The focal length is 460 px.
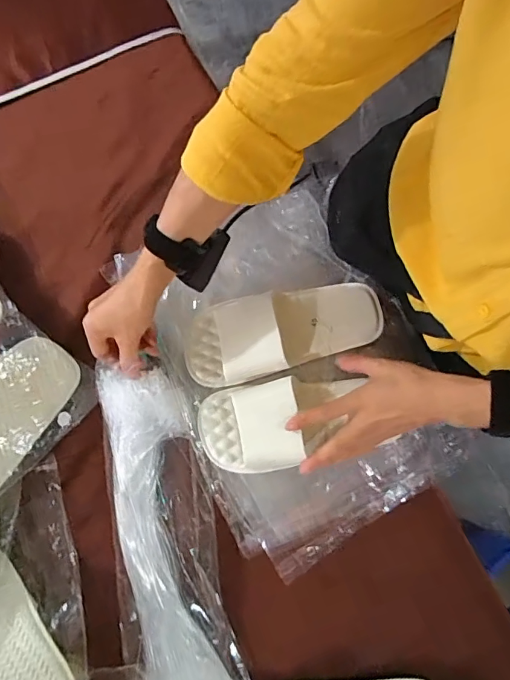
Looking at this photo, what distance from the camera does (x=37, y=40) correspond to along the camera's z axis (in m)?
0.659

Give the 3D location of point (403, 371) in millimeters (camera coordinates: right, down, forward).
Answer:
(154, 32, 480)

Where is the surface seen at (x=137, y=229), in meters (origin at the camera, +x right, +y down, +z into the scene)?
(-0.154, -0.145, 0.607)

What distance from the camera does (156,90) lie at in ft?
2.022

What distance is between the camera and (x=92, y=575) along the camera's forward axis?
0.533 metres

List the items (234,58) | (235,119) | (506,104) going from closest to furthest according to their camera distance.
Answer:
(506,104) < (235,119) < (234,58)

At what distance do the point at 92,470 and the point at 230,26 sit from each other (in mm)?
1582

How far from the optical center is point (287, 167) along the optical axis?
398mm

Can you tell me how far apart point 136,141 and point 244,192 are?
29.9cm

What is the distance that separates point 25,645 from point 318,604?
32.6cm

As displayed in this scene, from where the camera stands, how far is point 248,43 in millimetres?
1520

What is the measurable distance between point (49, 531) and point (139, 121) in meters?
0.528

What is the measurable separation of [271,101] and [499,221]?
182mm

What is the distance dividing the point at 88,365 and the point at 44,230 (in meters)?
0.191

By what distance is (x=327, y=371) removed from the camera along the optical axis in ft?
1.820

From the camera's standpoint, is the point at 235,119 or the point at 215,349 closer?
the point at 235,119

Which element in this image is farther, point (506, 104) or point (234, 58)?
point (234, 58)

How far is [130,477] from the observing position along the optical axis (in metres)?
0.530

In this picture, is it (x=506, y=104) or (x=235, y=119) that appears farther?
(x=235, y=119)

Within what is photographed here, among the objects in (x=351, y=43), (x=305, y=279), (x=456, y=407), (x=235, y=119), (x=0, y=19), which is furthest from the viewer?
(x=0, y=19)

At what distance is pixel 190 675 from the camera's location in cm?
50.3

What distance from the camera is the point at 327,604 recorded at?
1.862ft

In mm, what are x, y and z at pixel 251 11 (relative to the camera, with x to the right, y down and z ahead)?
(-11, -1116, 1570)
